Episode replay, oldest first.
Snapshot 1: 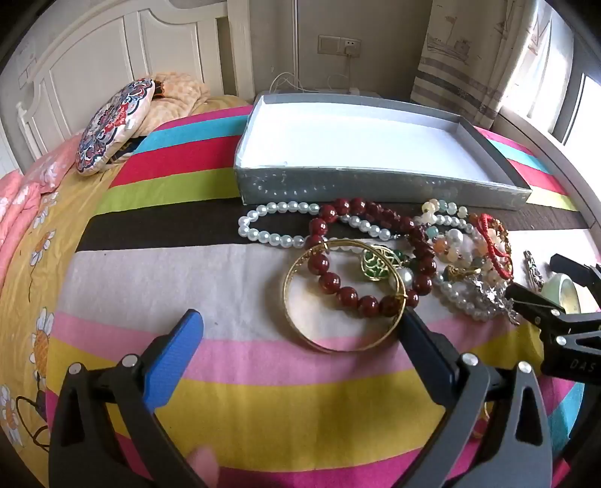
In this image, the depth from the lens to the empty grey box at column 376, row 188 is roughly 6.1 in.
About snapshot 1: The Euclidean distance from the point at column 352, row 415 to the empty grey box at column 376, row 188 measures 5.6 in.
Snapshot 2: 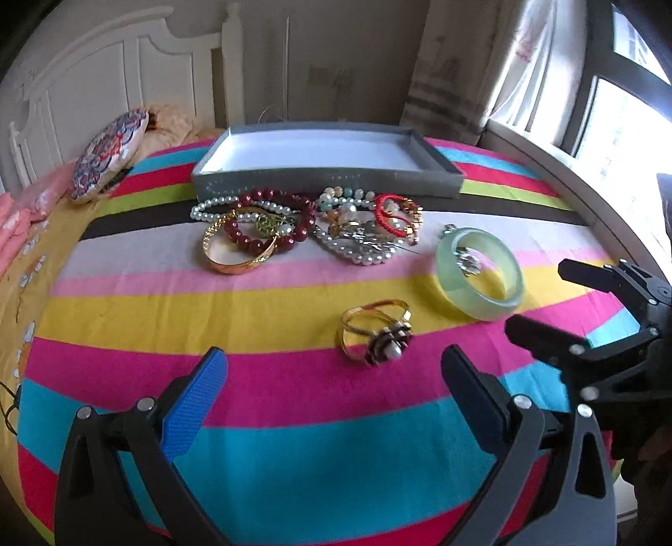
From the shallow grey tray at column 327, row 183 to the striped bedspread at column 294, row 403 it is 7.9 in.
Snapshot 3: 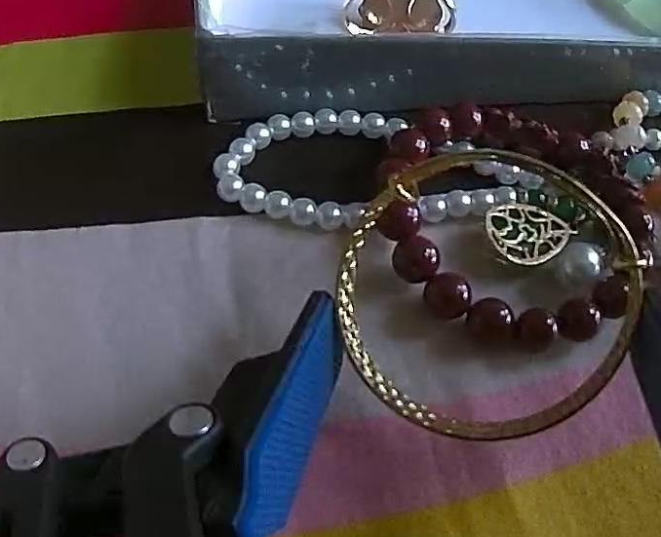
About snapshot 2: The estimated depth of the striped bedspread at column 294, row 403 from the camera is 4.9 in.
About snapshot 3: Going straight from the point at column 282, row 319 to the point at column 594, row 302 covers 3.1 in.
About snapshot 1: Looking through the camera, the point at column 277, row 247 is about 5.8 in away.
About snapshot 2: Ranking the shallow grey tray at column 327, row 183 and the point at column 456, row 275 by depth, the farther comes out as the shallow grey tray at column 327, row 183.
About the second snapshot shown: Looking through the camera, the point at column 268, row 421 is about 4.5 in away.
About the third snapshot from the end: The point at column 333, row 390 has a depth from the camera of 3.8 in.
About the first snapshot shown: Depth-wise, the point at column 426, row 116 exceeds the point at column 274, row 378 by 6.1 in.
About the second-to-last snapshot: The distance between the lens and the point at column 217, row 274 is 7.0 in.
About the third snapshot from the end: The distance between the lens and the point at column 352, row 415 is 3.5 in.
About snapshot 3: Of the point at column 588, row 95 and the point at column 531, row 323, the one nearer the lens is the point at column 531, row 323.
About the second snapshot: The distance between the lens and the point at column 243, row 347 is 5.6 in.
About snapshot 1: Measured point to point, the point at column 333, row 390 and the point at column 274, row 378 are 1.2 in apart.
